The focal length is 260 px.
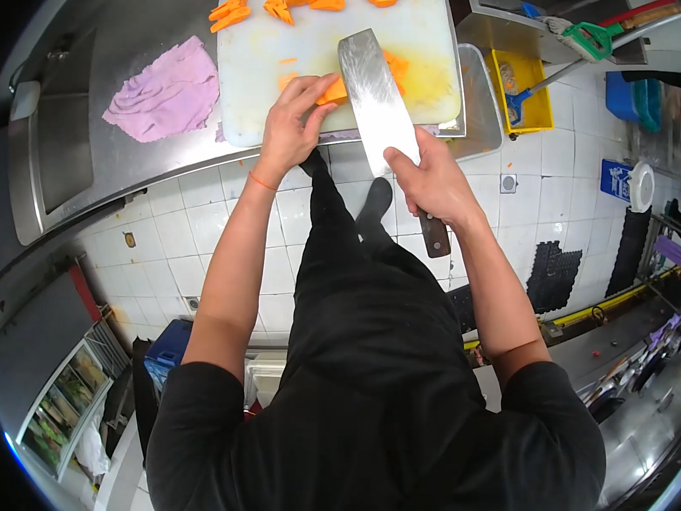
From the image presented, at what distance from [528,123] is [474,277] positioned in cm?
107.6

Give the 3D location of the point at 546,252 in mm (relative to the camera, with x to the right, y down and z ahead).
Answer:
(1346, -9, 1328)

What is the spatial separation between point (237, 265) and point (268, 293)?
1.32m

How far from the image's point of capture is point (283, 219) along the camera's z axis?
135.7 cm

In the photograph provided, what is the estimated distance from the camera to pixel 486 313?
0.32m

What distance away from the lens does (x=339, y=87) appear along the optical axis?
0.986 ft

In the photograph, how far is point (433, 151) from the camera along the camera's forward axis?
27.1 cm

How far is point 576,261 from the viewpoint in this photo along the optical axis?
1.37 m

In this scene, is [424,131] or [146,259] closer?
[424,131]

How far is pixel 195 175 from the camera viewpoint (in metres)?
1.24

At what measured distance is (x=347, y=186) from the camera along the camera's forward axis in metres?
1.23

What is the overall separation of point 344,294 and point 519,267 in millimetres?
1468

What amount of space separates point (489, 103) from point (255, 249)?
2.724 ft

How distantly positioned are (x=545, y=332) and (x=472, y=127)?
147.3 centimetres

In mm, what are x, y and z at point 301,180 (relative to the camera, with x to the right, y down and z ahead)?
(-198, -372, 1265)

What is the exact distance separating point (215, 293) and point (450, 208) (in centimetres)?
31.1

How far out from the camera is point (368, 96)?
29.1cm

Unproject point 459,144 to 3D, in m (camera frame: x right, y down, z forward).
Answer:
(0.487, -0.460, 0.936)

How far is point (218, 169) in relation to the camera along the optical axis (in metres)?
1.21
